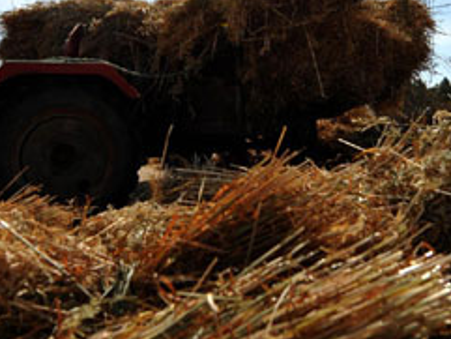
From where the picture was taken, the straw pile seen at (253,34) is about 4.03m away.
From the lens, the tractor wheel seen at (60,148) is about 3.89m away.
